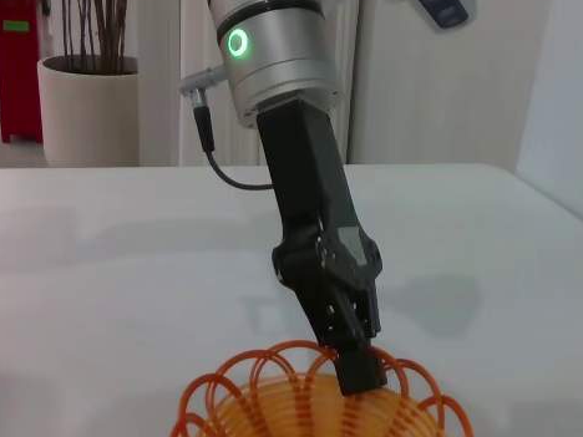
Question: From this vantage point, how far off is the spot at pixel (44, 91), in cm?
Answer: 236.6

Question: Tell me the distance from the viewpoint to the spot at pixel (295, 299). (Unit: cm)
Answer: 52.5

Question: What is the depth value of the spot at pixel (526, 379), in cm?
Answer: 44.4

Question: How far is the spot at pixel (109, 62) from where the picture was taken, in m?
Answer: 2.468

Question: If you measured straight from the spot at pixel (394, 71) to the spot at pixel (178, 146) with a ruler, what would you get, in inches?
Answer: 22.6

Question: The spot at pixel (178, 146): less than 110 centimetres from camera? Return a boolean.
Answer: false

